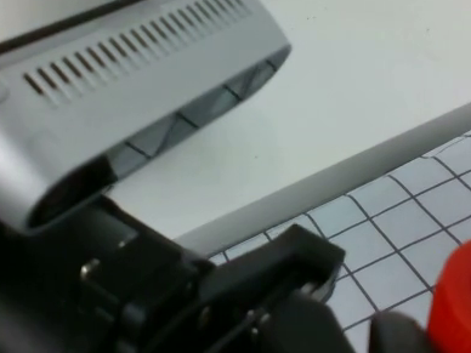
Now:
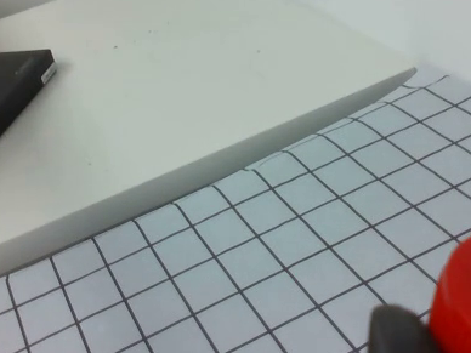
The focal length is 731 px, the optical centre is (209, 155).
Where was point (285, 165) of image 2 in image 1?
[469, 153]
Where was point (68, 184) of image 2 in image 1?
[234, 179]
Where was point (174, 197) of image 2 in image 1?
[343, 189]
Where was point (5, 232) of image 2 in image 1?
[176, 228]
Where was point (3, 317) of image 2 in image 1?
hidden
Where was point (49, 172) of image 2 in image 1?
[214, 167]
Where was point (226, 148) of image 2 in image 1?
[399, 136]
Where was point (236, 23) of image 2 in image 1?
[399, 3]
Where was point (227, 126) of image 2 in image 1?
[398, 113]
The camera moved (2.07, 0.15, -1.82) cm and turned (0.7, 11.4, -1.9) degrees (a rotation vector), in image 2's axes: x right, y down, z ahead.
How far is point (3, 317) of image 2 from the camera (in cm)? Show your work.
In image 1: hidden, so can't triangulate
Depth ≈ 56.5 cm
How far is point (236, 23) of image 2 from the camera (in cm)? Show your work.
In image 1: (399, 3)
Lens distortion: small
With the camera's turn undone = (399, 3) rotated by (-0.7, -11.4, 1.9) degrees = (254, 21)
Disparity in x = 254 − 236 = 18 px
Pixels from centre = 254 − 209 = 45 px
Depth = (focal length × move right − pixels from centre × move ahead) / disparity = (731 × 2.07 − 45 × (-1.82)) / 18 = (1513.17 − (-81.9)) / 18 = 1595.07 / 18 = 88.6 cm
